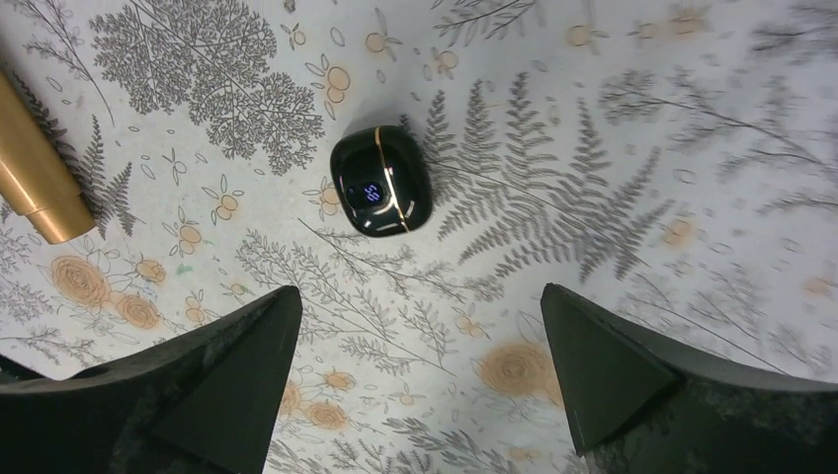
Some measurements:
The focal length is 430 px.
**Question:** Width of the glossy black charging case at (379, 173) greater than 0.03 m? Write 1 for yes and 0 for no.
**Answer:** 1

**Question:** Measure how far the glossy black charging case at (379, 173) and the gold microphone at (39, 188) are from each other.
**Answer:** 0.185 m

